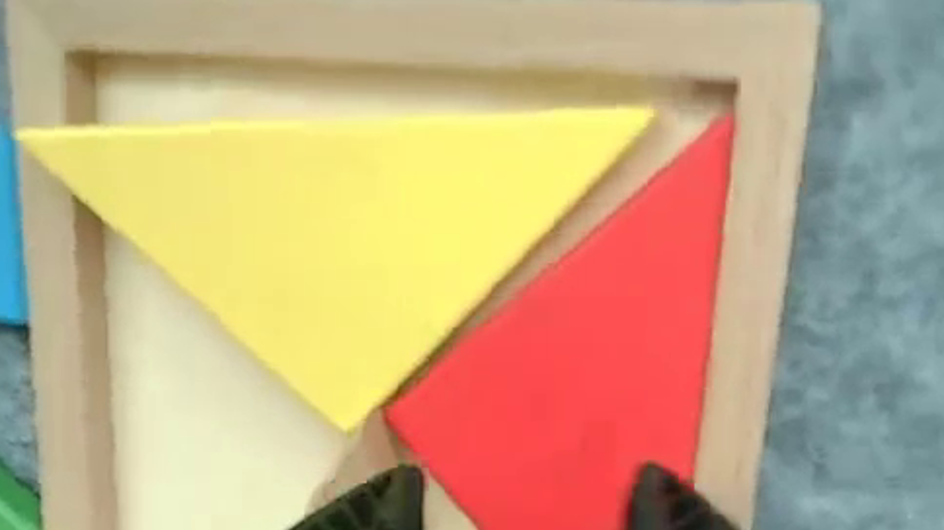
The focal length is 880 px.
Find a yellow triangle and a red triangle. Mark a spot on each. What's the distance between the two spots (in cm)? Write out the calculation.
Yellow triangle: pixel (340, 240), depth ~ 13.4 cm
Red triangle: pixel (574, 386), depth ~ 13.4 cm
Difference across the image ~ 4.2 cm
Depth difference = 13.4 - 13.4 = 0.0 cm
Total distance = sqrt(difference across the image**2 + depth difference**2) = sqrt(4.2**2 + 0.0**2) = 4.2 cm
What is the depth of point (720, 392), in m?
0.13
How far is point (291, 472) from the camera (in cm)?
15.3
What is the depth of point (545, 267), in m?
0.13
